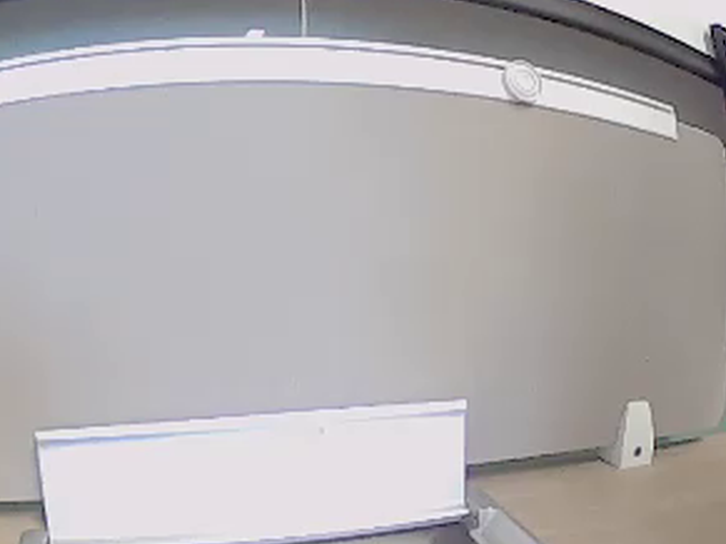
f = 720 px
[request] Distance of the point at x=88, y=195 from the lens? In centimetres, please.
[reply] 44.1 centimetres.
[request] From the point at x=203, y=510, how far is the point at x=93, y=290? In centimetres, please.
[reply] 17.0 centimetres.
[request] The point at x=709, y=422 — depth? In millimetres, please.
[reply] 631 millimetres.
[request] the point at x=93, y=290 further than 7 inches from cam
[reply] Yes.
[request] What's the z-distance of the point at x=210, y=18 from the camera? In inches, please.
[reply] 21.0 inches.
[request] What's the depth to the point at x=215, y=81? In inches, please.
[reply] 18.0 inches.
